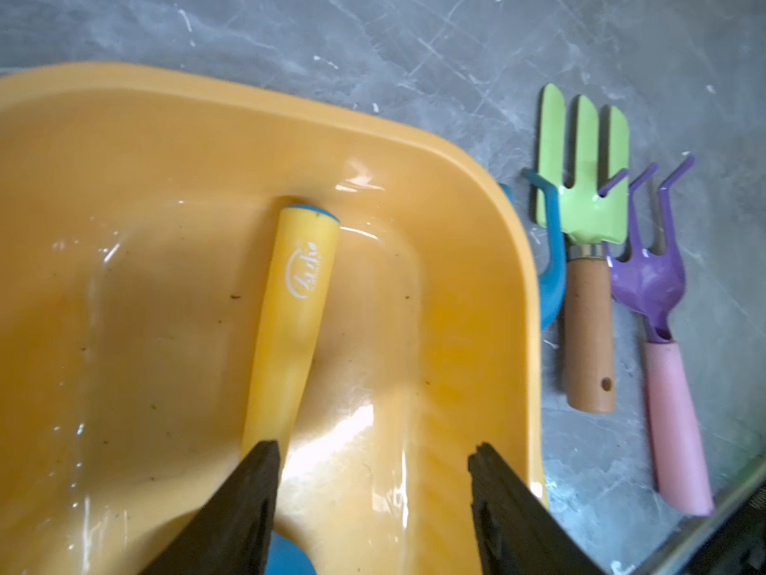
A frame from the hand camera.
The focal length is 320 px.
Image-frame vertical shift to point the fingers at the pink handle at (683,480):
down
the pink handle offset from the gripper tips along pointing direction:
6.6 cm
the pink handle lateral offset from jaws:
20.2 cm right
